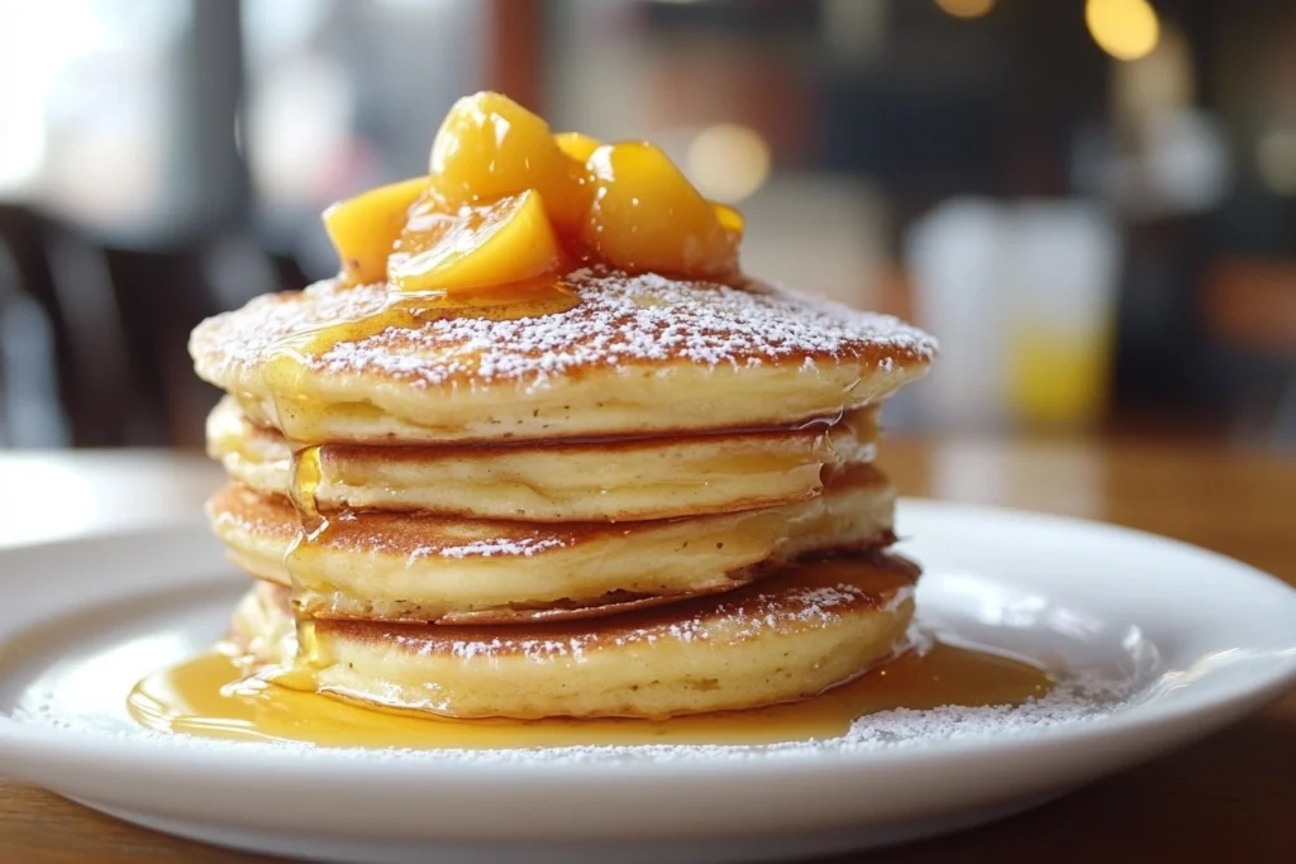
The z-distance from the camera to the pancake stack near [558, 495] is 31.8cm.
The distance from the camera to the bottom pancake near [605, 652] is 31.7cm.
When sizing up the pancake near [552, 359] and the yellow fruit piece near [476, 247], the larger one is the pancake.
